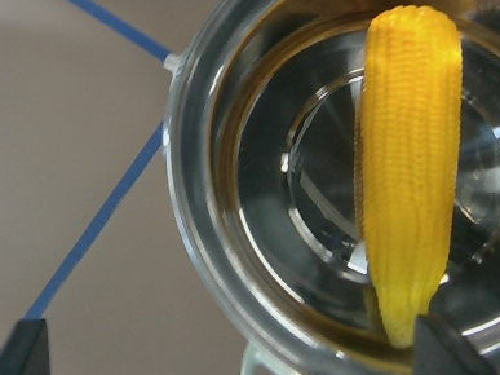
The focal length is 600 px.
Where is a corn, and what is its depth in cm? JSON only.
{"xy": [412, 87], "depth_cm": 31.2}
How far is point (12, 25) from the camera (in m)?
0.466
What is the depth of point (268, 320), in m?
0.263
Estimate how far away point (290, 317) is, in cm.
26.9
